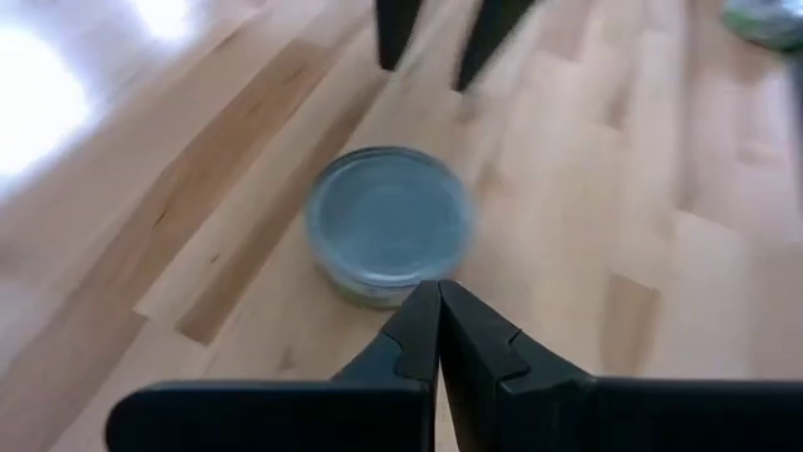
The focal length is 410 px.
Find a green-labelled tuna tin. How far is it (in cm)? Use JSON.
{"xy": [389, 205], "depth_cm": 21.2}
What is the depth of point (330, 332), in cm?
20.6
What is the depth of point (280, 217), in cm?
23.6
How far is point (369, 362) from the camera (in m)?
0.06
